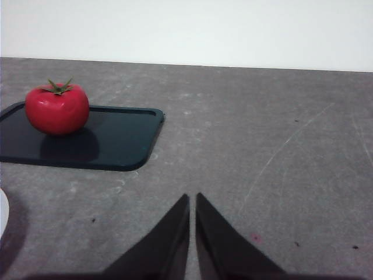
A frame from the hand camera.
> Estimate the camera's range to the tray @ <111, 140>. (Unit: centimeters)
about 37.9 centimeters
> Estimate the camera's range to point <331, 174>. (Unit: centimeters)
about 33.0 centimeters
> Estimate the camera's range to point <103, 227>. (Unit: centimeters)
about 25.7 centimeters
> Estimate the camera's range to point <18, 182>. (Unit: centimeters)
about 30.8 centimeters
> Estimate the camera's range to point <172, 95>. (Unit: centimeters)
about 52.9 centimeters
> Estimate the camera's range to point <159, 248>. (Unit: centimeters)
about 7.8 centimeters
